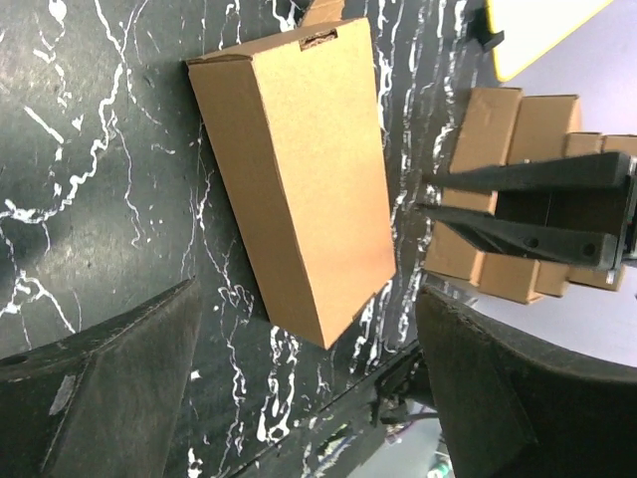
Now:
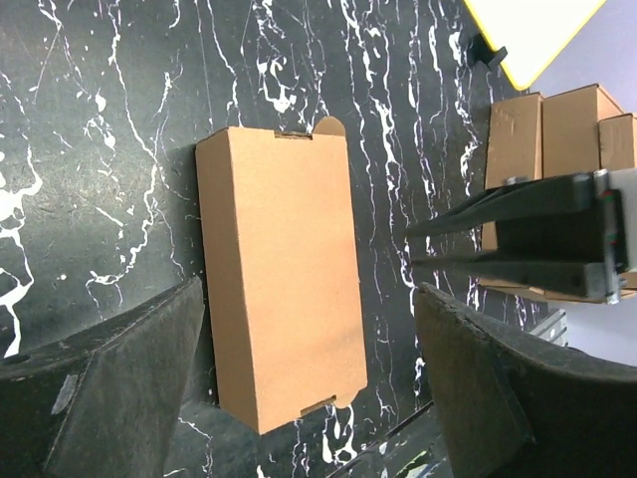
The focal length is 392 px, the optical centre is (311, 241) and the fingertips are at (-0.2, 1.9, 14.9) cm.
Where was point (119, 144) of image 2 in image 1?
[72, 19]
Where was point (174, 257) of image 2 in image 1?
[129, 198]
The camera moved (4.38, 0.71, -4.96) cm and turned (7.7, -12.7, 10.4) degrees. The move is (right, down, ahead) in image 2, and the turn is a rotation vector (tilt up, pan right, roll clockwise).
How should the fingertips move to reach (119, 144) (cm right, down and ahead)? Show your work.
In image 1: (72, 19)
Lens distortion: small
Corrected for the turn = (72, 19) rotated by (-7.7, 12.7, -10.4) degrees = (162, 134)
Parallax in x = 162 - 119 = 43 px
Pixels from centre = 162 - 311 = -149 px
Depth = (focal length · move right - pixels from centre · move ahead) / parallax = (392 · 4.38 - (-149) · (-4.96)) / 43 = (1716.96 - 739.04) / 43 = 977.92 / 43 = 22.7 cm
Right of the camera = (x - centre x) · depth / focal length = (119 - 311) · 22.7 / 392 = -11.1 cm
Down from the camera = (y - centre y) · depth / focal length = (144 - 241) · 22.7 / 392 = -5.6 cm
Offset = (right, down, depth) - fingertips = (-11.1, -5.6, 22.7) - (-0.2, 1.9, 14.9) = (-10.9, -7.5, 7.8) cm
Would the fingertips close on that exact spot? no
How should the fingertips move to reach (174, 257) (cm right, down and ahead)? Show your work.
In image 1: (129, 198)
Lens distortion: small
Corrected for the turn = (129, 198) rotated by (-7.7, 12.7, -10.4) degrees = (226, 276)
Parallax in x = 226 - 174 = 52 px
Pixels from centre = 226 - 311 = -85 px
Depth = (focal length · move right - pixels from centre · move ahead) / parallax = (392 · 4.38 - (-85) · (-4.96)) / 52 = (1716.96 - 421.6) / 52 = 1295.36 / 52 = 24.9 cm
Right of the camera = (x - centre x) · depth / focal length = (174 - 311) · 24.9 / 392 = -8.7 cm
Down from the camera = (y - centre y) · depth / focal length = (257 - 241) · 24.9 / 392 = 1.0 cm
Offset = (right, down, depth) - fingertips = (-8.7, 1.0, 24.9) - (-0.2, 1.9, 14.9) = (-8.5, -0.9, 10.0) cm
Would the fingertips close on that exact spot? no
